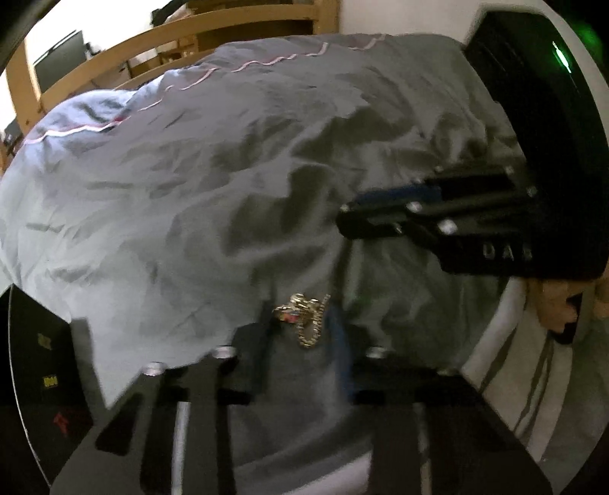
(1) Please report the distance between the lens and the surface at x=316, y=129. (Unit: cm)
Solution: 18.6 cm
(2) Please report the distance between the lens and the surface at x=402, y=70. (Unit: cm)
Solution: 33.3 cm
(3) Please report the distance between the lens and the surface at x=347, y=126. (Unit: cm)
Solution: 19.5 cm
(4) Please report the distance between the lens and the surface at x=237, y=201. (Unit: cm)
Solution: 14.3 cm
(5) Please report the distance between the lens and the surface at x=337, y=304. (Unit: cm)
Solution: 12.0 cm
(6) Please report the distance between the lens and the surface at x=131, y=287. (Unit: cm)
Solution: 12.2 cm
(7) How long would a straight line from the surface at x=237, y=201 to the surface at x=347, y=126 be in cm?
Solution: 13.0 cm
